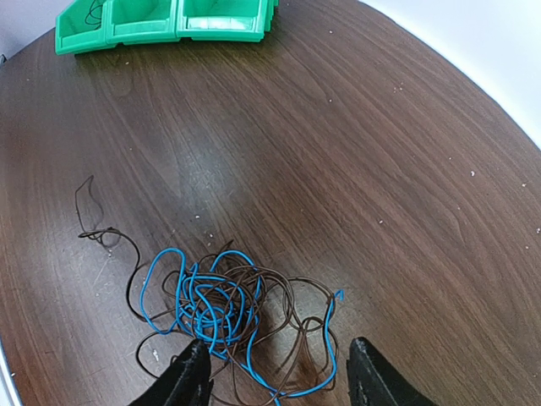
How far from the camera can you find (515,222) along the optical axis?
239 mm

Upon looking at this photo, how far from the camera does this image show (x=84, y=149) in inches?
11.15

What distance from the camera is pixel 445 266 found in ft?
0.733

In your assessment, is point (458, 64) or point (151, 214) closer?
point (151, 214)

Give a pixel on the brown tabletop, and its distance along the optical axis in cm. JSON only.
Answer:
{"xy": [338, 127], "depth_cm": 28.9}

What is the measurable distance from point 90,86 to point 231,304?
1.181 feet

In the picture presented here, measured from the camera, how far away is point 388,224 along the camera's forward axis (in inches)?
9.53

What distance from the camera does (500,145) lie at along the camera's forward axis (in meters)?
0.284

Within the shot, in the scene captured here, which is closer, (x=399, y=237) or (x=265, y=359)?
(x=265, y=359)

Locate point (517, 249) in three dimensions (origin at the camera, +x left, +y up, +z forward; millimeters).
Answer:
(-260, -51, 227)

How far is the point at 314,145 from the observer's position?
0.279 meters

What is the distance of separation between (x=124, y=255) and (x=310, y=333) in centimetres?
17.3

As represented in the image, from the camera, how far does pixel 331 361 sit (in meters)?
0.194

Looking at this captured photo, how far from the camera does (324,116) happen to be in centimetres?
29.6

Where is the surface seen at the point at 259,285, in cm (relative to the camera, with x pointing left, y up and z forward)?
(1.2, -6.6, 22.0)

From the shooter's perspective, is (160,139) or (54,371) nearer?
(54,371)

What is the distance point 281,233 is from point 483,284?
202 mm

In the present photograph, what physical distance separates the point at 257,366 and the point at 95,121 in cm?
32.7
